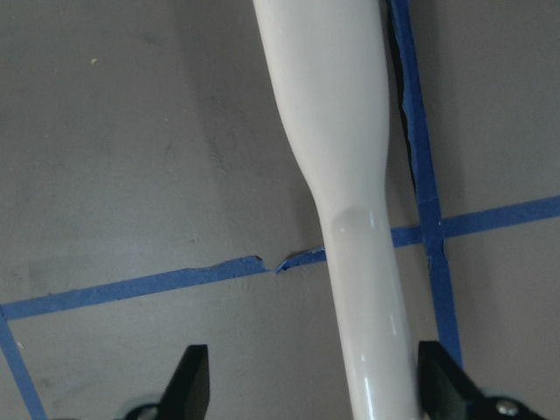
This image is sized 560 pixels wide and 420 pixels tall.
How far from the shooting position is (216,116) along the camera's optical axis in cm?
18.8

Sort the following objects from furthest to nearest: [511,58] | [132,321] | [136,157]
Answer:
[132,321]
[136,157]
[511,58]

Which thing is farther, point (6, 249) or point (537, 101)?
point (6, 249)

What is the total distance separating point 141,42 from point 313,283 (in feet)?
0.457

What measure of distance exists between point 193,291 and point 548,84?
0.624ft

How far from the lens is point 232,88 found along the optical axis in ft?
0.603

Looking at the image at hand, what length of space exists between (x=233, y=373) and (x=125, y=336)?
6.2cm

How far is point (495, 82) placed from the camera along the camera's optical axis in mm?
175

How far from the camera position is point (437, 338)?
207 mm

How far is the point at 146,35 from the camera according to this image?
0.593 feet

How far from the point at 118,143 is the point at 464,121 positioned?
6.28 inches

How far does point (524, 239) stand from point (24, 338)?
26.6 cm

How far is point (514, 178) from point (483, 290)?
2.22 inches

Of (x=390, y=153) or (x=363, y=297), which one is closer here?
(x=363, y=297)

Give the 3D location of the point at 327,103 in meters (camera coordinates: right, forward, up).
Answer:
(0.015, 0.132, 0.035)

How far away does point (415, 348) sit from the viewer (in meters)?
0.208

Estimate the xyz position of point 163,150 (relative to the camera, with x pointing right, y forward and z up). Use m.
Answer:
(-0.056, 0.193, 0.029)

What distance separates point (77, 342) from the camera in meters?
0.224

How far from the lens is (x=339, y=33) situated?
126 mm

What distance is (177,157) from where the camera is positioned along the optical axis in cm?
19.4

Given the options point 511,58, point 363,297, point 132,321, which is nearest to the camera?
point 363,297

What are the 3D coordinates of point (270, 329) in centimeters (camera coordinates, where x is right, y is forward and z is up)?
(-0.5, 21.3, -6.2)
